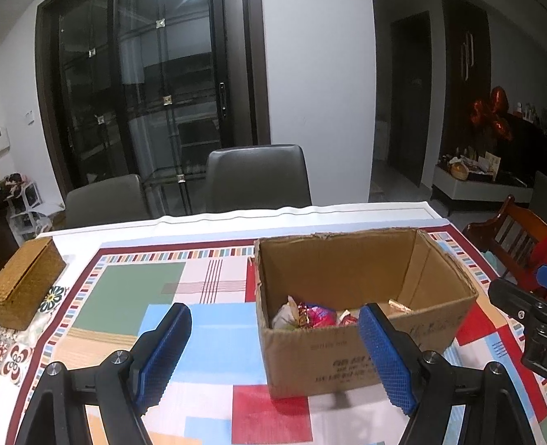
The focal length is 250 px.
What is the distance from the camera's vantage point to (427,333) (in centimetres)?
20.7

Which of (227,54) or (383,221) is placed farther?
(227,54)

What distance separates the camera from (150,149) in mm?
1444

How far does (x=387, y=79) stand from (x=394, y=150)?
1.036 meters

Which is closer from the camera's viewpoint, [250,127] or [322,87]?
[322,87]

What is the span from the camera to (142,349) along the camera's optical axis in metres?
0.074

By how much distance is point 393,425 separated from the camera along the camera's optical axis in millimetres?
209

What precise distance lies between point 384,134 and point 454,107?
4.602ft

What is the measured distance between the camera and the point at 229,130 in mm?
1383

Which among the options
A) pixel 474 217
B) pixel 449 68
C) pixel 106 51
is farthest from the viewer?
pixel 474 217

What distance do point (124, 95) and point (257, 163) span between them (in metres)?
1.090

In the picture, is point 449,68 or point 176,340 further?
point 449,68

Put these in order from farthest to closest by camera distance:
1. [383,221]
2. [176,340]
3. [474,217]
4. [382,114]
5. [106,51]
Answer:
[382,114], [474,217], [106,51], [383,221], [176,340]

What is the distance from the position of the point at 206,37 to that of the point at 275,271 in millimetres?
1393

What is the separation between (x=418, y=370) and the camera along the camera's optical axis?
60 mm

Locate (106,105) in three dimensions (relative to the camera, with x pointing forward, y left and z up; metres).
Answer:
(1.270, 1.085, 0.788)

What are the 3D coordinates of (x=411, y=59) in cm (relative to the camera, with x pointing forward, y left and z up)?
(227.8, -165.4, 201.8)

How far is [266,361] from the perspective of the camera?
0.695ft

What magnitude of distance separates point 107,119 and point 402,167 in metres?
3.262

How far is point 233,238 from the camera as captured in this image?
59.3 centimetres

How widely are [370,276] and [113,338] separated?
17.19 inches

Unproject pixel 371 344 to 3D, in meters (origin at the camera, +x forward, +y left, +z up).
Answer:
(0.093, -0.042, -0.051)

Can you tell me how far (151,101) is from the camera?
1281 mm
